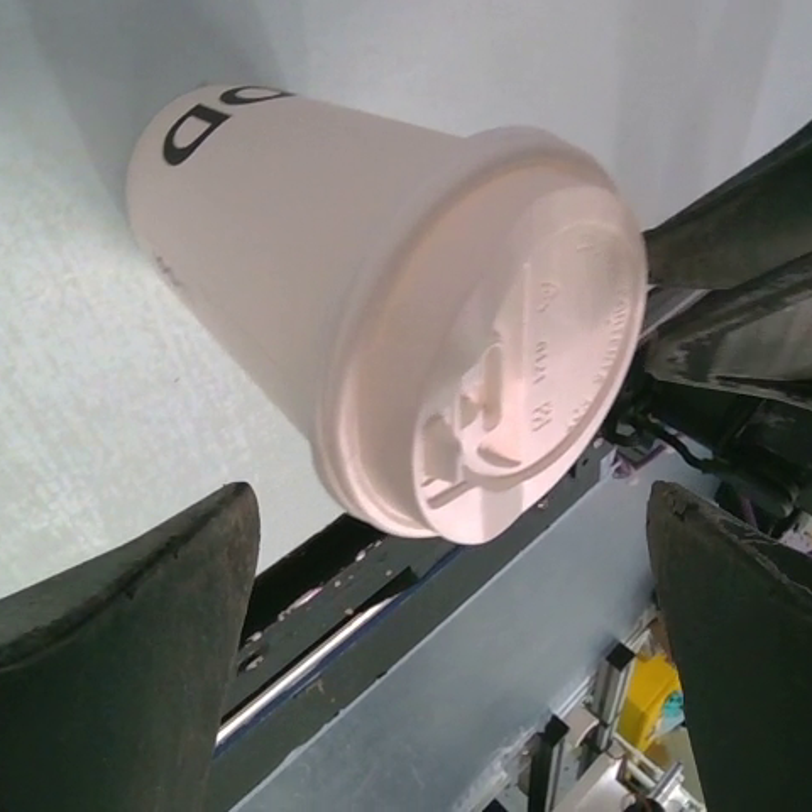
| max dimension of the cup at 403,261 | 4.7 in |
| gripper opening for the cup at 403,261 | 3.1 in |
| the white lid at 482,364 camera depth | 5.3 in |
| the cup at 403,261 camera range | 4.9 in |
